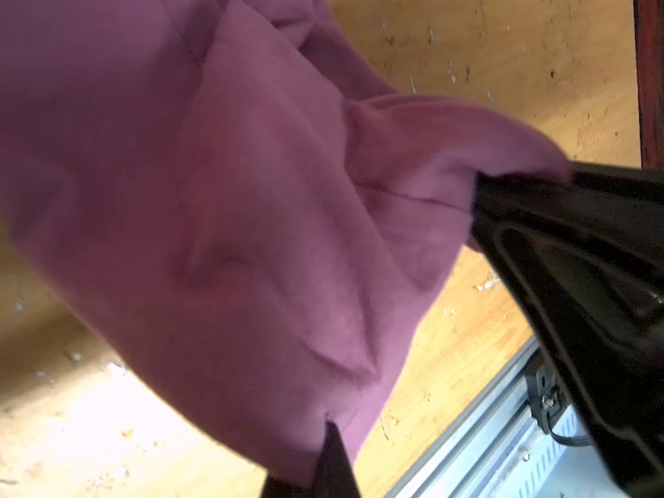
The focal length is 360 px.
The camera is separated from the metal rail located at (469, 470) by 31.9 centimeters.
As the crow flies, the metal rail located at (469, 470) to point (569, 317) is 27.4 centimeters.
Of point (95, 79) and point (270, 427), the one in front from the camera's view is point (270, 427).
